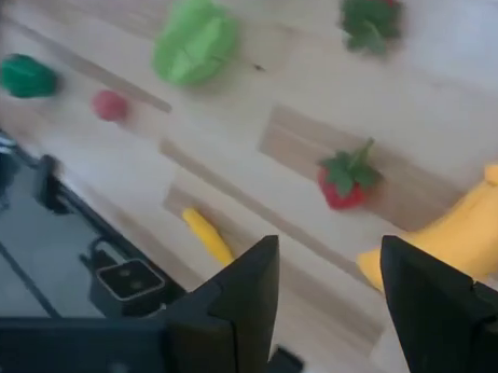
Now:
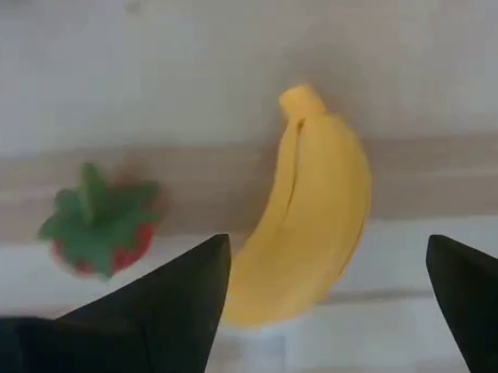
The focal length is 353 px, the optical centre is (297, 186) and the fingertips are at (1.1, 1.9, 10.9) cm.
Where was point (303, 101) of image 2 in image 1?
out of view
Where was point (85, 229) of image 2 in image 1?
[344, 170]
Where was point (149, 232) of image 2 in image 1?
[359, 197]
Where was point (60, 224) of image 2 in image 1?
[333, 162]
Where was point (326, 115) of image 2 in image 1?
out of view
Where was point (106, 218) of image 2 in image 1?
[355, 172]
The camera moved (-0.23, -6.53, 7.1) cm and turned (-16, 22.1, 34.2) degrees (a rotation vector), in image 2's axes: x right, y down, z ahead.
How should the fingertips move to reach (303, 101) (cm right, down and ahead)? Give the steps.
In image 1: out of view, so can't triangulate
Depth ~ 11.2 cm
Right of the camera = (x - centre x) * depth / focal length = (303 - 297) * 11.2 / 353 = 0.2 cm
Down from the camera = (y - centre y) * depth / focal length = (101 - 186) * 11.2 / 353 = -2.7 cm
From the fingertips = (right, down, depth) - fingertips = (0.2, -2.7, 11.2) - (1.1, 1.9, 10.9) = (-0.9, -4.6, 0.3) cm
Is that point where the fingertips would close? no
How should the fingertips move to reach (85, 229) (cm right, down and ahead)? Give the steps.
In image 1: (344, 170)
Lens distortion: small
Without the rotation = (344, 170) rotated by (16, -22.1, -34.2) degrees = (162, 86)
Shift in y = 86 - 229 = -143 px
Pixels from centre = 86 - 186 = -100 px
Depth = (focal length * move down - pixels from centre * move ahead) / shift = (353 * (-6.53) - (-100) * 7.1) / (-143) = (-2305.09 - (-710)) / (-143) = -1595.09 / (-143) = 11.2 cm
Right of the camera = (x - centre x) * depth / focal length = (85 - 297) * 11.2 / 353 = -6.7 cm
Down from the camera = (y - centre y) * depth / focal length = (229 - 186) * 11.2 / 353 = 1.4 cm
From the fingertips = (right, down, depth) - fingertips = (-6.7, 1.4, 11.2) - (1.1, 1.9, 10.9) = (-7.8, -0.5, 0.3) cm
Is that point where the fingertips would close? no
